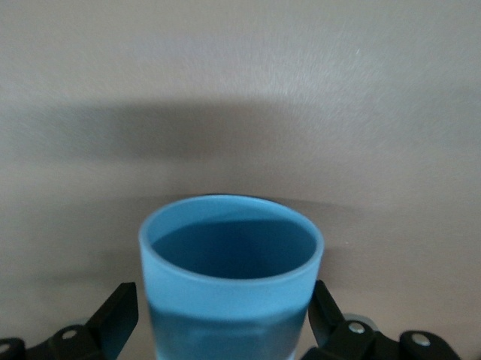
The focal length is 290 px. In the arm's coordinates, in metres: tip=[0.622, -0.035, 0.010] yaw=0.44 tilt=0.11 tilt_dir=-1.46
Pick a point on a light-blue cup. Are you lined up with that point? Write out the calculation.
Light-blue cup: at (231, 262)
Going straight down, the gripper lands at: (223, 282)
Gap right in the picture ≈ 0.005 m
Gap up in the picture ≈ 0.013 m
Picture right, in the arm's axes = (cos(yaw), sin(yaw)) = (cos(0.44), sin(0.44)) = (0.905, 0.426)
Picture up, in the arm's axes = (-sin(yaw), cos(yaw)) = (-0.426, 0.905)
Move = gap right × picture right + gap up × picture up = 0.005 × (0.905, 0.426) + 0.013 × (-0.426, 0.905) = (-0.001, 0.014) m
Target = tip + move = (0.622, -0.035) + (-0.001, 0.014) = (0.621, -0.021) m
Distance to move = √((-0.001)² + 0.014²) = 0.014 m
Lined up (within 0.02 m)? 0.014 < 0.02, so yes
